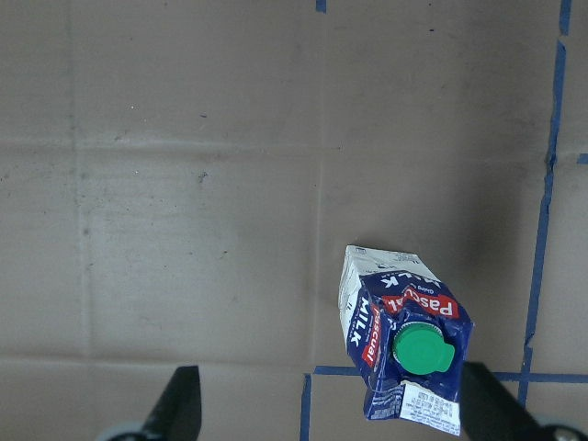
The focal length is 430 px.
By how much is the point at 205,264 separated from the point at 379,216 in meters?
0.191

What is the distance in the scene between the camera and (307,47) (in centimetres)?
41.9

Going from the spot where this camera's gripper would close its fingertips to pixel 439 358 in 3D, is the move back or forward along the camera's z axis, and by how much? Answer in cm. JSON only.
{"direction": "forward", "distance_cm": 10.4}

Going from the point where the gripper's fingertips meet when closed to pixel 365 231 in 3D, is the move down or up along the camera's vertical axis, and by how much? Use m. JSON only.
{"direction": "up", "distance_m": 0.047}

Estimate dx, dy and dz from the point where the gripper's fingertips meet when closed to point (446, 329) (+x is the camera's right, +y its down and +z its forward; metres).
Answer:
(0.084, 0.010, 0.110)

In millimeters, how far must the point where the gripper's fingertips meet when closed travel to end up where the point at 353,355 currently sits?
184

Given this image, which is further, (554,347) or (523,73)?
(554,347)

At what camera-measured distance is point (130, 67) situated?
16.76 inches

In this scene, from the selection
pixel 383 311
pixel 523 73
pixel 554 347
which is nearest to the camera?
pixel 383 311

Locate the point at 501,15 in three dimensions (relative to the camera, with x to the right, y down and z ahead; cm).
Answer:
(19.8, -19.9, 40.9)

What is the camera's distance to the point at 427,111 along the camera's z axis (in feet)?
1.395

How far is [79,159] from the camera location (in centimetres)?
44.2

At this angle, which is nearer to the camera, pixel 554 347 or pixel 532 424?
pixel 532 424

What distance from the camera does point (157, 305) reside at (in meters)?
0.465

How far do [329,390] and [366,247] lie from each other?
6.60 inches

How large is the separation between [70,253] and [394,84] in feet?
1.253

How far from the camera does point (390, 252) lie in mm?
441

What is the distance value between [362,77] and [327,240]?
0.550 feet

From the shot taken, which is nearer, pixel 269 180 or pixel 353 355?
pixel 353 355

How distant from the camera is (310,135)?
432 mm

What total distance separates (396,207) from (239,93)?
197mm

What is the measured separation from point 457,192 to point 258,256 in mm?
216

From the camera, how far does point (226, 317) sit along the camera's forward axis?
46.5 centimetres

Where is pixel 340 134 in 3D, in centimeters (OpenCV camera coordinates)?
(4.6, -8.8, 43.1)

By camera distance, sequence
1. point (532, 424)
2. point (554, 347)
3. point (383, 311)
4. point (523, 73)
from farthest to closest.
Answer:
point (554, 347) > point (523, 73) > point (383, 311) > point (532, 424)

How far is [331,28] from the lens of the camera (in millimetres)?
415

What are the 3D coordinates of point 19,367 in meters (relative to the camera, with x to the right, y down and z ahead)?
(-0.313, 0.166, 0.482)
